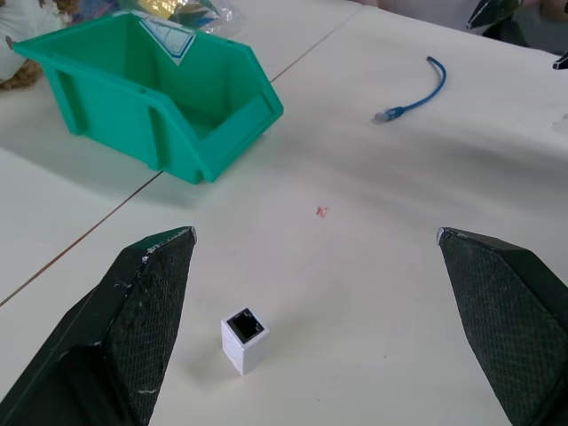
longest extent of the bin: 0.207 m
depth reading for the coupler: 0.179 m
the coupler–the bin distance: 0.167 m
the bin camera depth: 0.234 m
